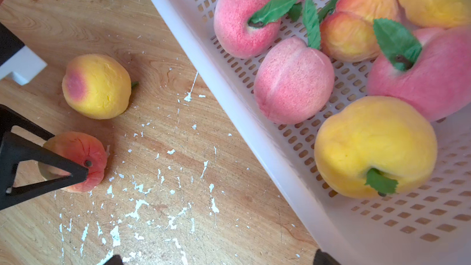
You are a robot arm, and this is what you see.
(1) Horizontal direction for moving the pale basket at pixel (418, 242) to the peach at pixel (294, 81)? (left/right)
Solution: left
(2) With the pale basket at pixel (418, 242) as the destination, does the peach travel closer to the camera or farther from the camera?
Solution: closer
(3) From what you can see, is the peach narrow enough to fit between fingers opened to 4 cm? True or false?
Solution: false
